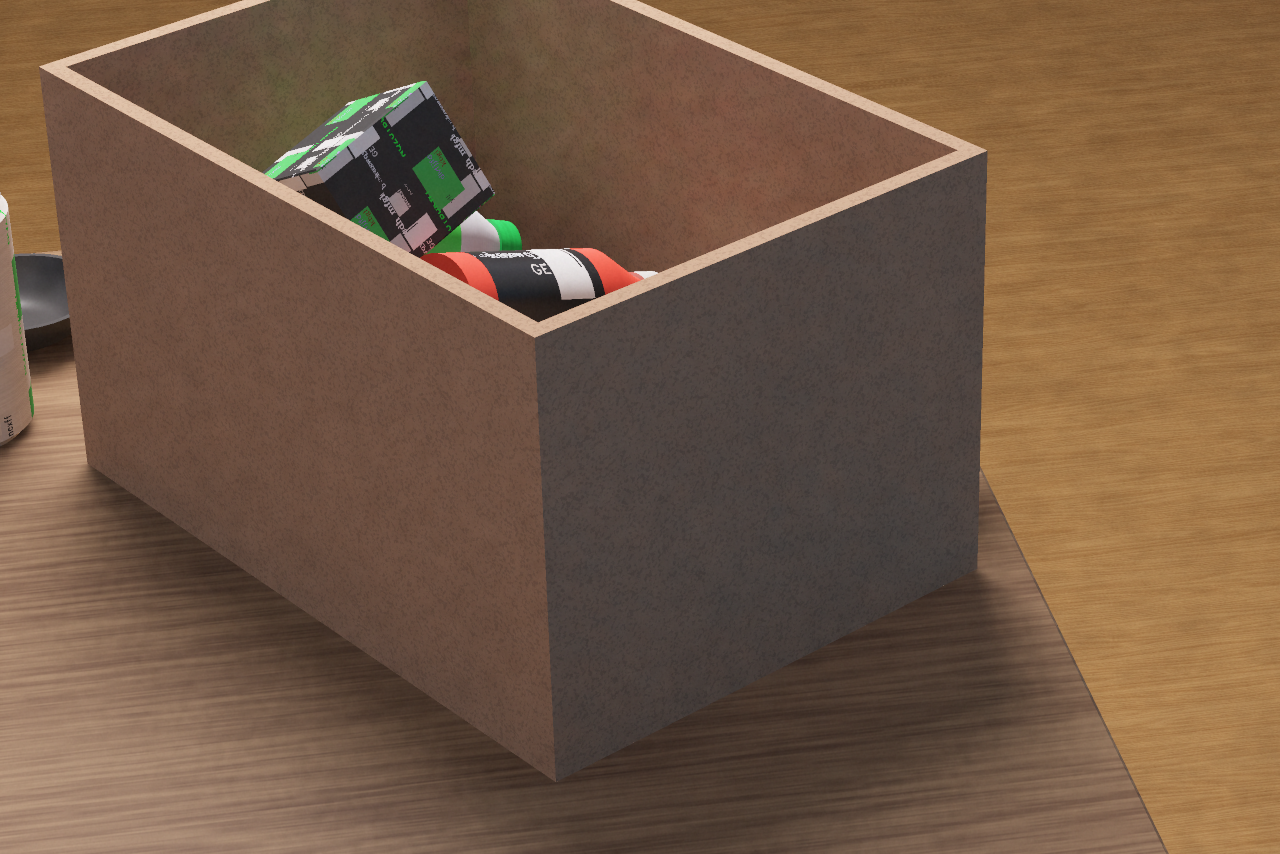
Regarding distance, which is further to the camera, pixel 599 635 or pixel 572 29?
pixel 572 29

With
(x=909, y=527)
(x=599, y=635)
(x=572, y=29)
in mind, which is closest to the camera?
(x=599, y=635)

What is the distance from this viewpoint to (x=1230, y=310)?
358.7 centimetres

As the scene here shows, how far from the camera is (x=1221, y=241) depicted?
3.726m

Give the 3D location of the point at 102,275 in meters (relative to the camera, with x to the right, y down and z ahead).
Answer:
(-0.261, -0.074, 1.681)

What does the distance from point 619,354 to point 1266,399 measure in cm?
208.0

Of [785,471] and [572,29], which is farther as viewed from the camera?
[572,29]

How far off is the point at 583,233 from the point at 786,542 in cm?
30.3

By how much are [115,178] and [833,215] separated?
0.362 metres

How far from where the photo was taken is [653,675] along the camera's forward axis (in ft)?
5.008

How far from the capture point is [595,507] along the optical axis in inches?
57.57

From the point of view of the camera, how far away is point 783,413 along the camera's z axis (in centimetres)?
152.0

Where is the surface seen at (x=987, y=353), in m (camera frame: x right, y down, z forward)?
(0.354, -0.075, 3.520)

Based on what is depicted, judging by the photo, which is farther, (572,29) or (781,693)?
(572,29)

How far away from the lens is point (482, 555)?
1.492 metres

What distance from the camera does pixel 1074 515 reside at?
3.237 meters

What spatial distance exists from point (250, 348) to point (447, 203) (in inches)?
4.43

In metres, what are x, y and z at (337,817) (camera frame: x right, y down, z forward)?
(-0.131, 0.169, 1.491)

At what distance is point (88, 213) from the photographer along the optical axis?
167.0cm

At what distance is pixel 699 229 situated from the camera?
1718 millimetres

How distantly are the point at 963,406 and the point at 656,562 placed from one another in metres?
0.188

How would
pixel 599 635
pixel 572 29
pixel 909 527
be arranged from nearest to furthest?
pixel 599 635 → pixel 909 527 → pixel 572 29

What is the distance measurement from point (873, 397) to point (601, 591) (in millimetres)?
164
